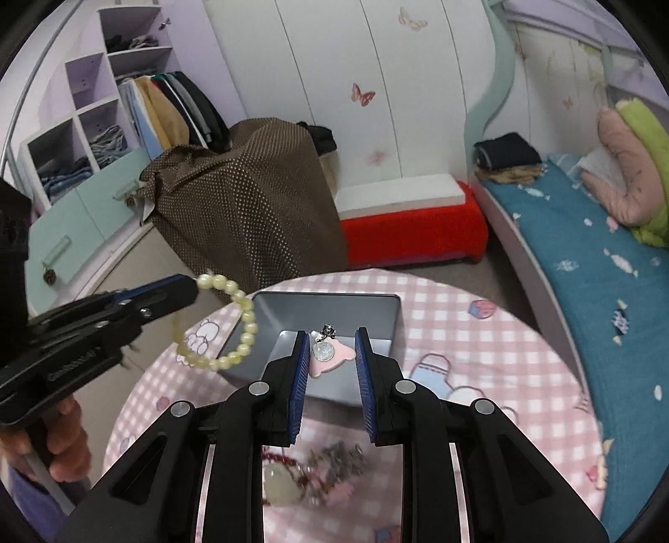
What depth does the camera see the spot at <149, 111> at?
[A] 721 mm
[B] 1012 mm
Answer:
[A] 721 mm
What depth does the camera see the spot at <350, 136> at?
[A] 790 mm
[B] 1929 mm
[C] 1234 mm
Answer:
[C] 1234 mm
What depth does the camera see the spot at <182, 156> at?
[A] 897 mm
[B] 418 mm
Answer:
[A] 897 mm
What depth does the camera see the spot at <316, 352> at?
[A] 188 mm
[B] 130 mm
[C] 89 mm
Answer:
[B] 130 mm
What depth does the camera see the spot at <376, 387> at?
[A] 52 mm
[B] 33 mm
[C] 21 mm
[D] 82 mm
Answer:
[D] 82 mm
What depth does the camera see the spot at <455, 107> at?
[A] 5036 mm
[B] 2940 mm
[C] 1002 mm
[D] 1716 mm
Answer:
[C] 1002 mm
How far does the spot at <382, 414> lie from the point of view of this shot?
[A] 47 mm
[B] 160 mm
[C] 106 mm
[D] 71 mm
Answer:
[D] 71 mm
